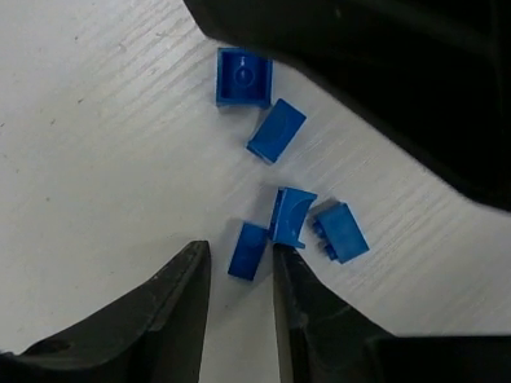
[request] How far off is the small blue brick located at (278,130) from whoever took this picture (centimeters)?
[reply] 14.8 centimeters from the camera.
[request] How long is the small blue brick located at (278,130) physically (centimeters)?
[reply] Somewhere around 1.7 centimeters.
